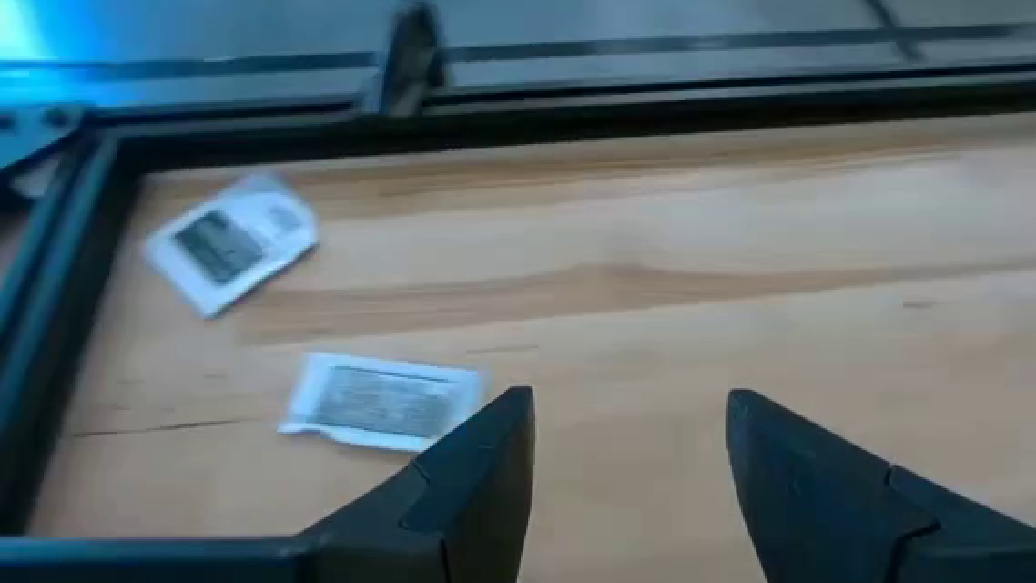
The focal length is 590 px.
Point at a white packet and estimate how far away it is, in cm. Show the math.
Position in the image: (237, 239)
Edges: (171, 281), (299, 196)
Size in the image = √((299 - 171)² + (281 - 196)²) = 154 px
Real size ≈ 5.8 cm
Distance = focal length · real size / size in the image = 590 · 5.8 / 154 = 22.2 cm
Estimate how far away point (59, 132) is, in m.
0.235
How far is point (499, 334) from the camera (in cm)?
21.8
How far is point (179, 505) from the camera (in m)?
0.182
